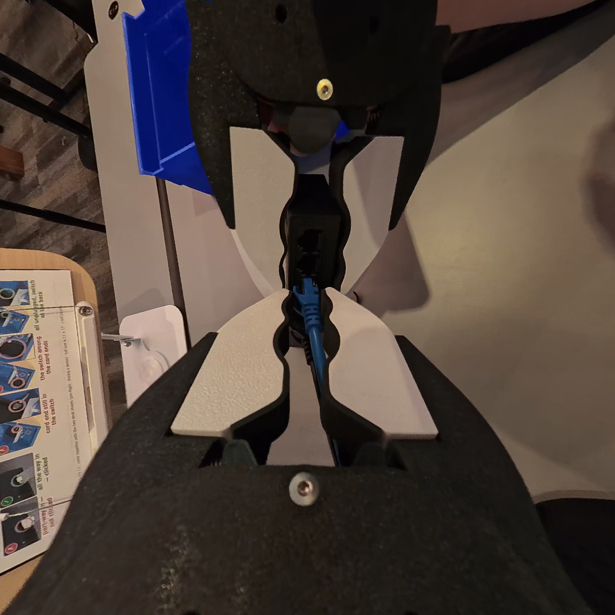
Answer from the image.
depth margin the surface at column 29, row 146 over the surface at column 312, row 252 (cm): 195.3
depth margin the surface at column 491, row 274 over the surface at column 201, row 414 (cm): 18.8
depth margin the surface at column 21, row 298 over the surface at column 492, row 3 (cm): 9.6
